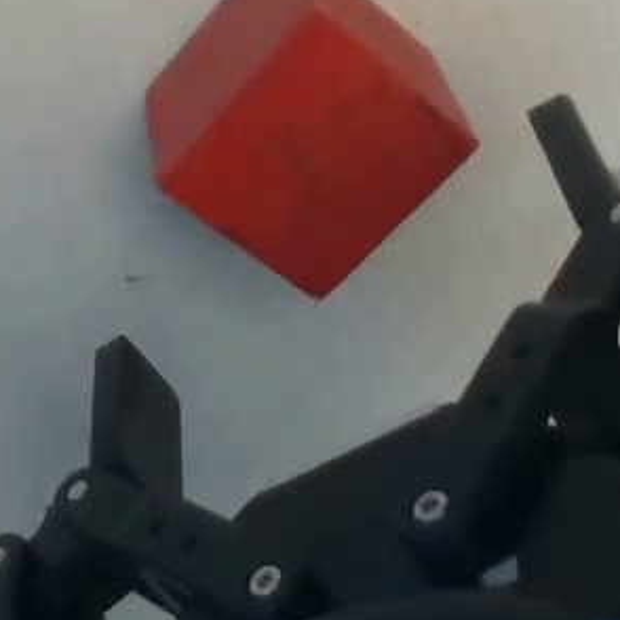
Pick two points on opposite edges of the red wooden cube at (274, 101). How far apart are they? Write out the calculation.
Real size ≈ 6.6 cm
Edges: (196, 32), (406, 218)
Size in the image = sqrt((406 - 196)^2 + (218 - 32)^2) = 281 px
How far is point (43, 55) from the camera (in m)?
0.300
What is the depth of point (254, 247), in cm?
27.8
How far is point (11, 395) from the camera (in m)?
0.359
